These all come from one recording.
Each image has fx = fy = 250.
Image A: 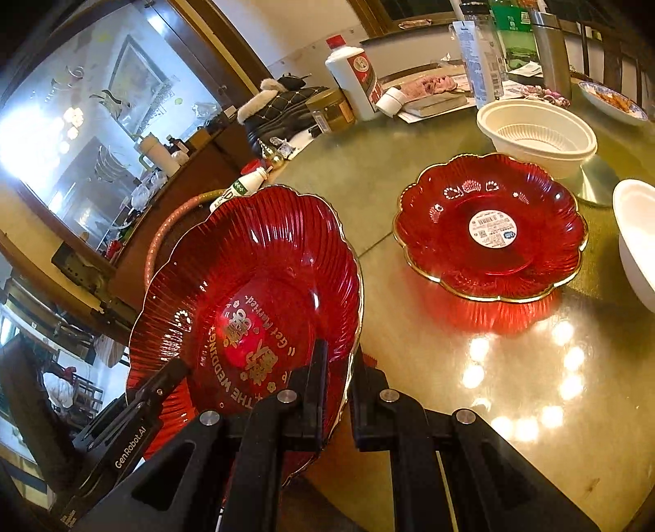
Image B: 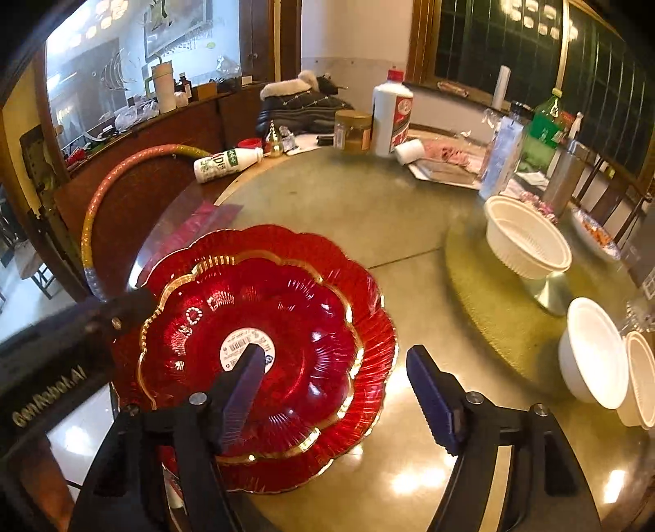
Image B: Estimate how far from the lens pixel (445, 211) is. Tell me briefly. The depth at pixel (445, 211) is 366 mm.
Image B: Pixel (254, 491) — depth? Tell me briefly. Pixel (254, 491) appears at a camera distance of 88 mm.
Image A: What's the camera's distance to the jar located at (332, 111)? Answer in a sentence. Seen from the camera, the jar located at (332, 111) lies at a depth of 380 mm.
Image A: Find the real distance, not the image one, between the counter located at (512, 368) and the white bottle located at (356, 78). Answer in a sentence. A string stretched from the counter located at (512, 368) to the white bottle located at (356, 78) would measure 467 mm.
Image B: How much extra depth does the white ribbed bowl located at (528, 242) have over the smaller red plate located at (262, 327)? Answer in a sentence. The white ribbed bowl located at (528, 242) is farther from the camera than the smaller red plate located at (262, 327) by 108 mm.
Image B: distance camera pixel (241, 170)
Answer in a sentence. Relative to the camera, pixel (241, 170) sits at a depth of 446 mm.
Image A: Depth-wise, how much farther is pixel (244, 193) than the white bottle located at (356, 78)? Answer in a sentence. The front-to-back separation from the white bottle located at (356, 78) back to pixel (244, 193) is 141 mm.
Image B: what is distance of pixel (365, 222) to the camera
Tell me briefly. The range from the camera to pixel (365, 222) is 345 mm.
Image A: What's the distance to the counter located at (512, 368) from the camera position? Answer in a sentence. The z-distance from the camera to the counter located at (512, 368) is 148 mm.
